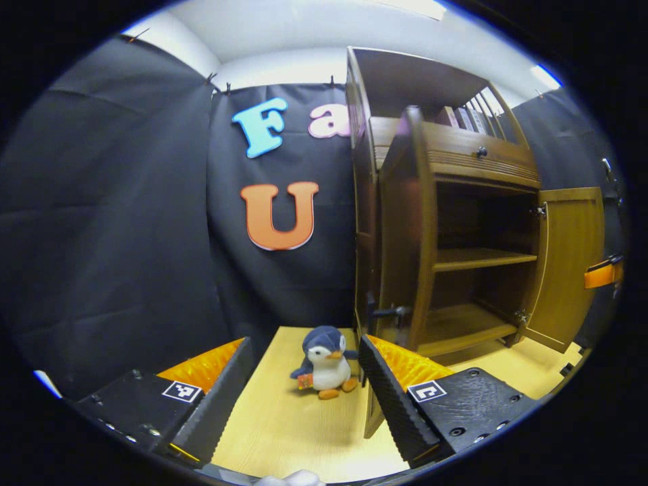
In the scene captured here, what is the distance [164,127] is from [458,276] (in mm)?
1222

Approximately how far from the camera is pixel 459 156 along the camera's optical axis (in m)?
0.376

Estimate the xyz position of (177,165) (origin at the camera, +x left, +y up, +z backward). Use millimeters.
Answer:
(469, 292, -542)

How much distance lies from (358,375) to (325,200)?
2.244 feet

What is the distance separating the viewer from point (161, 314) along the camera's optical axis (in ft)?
1.527

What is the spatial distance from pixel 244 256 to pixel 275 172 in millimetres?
396

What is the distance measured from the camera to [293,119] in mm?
792

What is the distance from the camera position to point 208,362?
94 mm

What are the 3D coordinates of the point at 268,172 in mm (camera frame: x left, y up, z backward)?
(218, 319, -796)

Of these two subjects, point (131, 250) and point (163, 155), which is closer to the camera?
point (131, 250)

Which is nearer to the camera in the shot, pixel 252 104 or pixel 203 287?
pixel 203 287

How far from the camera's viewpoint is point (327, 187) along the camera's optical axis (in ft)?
2.668

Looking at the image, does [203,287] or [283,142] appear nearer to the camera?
[203,287]

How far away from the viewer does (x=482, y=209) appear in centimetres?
69.7

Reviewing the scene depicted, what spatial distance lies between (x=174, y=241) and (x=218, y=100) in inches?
30.64

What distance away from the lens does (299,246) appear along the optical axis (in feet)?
2.682

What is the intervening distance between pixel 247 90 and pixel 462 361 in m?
1.511

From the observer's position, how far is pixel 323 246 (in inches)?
32.38

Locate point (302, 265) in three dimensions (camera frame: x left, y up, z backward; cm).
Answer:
(8.1, -9.9, -82.4)

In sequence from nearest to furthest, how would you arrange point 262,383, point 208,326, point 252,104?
point 262,383
point 208,326
point 252,104

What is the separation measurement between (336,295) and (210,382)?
0.789 m

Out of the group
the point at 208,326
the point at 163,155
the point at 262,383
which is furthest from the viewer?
the point at 208,326

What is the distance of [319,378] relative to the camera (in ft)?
1.320
